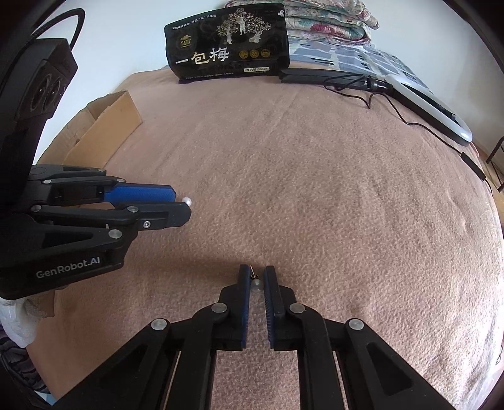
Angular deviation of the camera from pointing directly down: 33 deg
